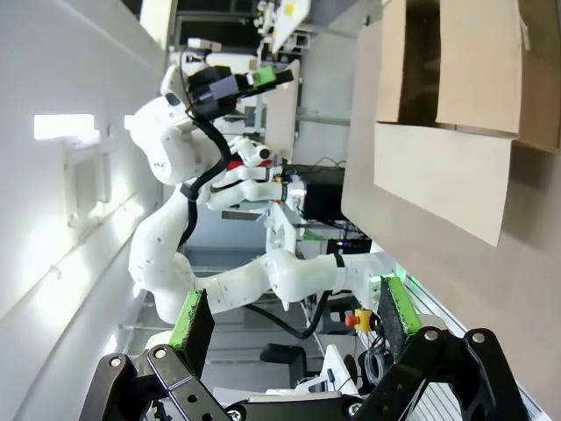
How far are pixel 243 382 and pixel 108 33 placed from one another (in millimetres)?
3839

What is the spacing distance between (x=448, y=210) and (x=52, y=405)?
109.96 inches

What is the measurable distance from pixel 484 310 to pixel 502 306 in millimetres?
41

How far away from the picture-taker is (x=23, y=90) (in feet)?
4.837

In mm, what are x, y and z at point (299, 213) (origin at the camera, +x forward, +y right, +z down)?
(1931, 108, -17)

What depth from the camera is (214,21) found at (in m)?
4.656

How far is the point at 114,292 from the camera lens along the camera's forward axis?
331.6 cm

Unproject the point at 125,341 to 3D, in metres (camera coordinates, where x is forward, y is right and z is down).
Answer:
(3.346, -1.875, 1.508)

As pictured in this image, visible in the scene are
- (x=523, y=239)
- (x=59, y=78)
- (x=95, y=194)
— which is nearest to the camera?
(x=523, y=239)

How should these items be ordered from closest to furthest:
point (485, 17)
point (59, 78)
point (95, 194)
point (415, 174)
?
1. point (485, 17)
2. point (415, 174)
3. point (59, 78)
4. point (95, 194)

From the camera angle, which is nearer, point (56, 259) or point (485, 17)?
point (485, 17)

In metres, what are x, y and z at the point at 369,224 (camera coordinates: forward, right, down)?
(0.826, 0.233, 0.020)

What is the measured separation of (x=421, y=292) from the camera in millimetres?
779

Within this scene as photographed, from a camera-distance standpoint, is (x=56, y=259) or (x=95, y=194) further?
(x=95, y=194)

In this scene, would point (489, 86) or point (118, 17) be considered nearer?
point (489, 86)

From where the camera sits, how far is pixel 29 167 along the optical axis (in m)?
1.652

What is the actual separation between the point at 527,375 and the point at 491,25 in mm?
443

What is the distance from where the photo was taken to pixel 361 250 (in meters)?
2.119

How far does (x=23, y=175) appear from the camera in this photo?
1.592 metres

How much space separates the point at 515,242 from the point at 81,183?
9.753 ft

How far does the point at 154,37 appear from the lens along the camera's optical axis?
14.320 ft

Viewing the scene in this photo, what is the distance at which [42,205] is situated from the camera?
6.041 ft

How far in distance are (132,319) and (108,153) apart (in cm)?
212.7
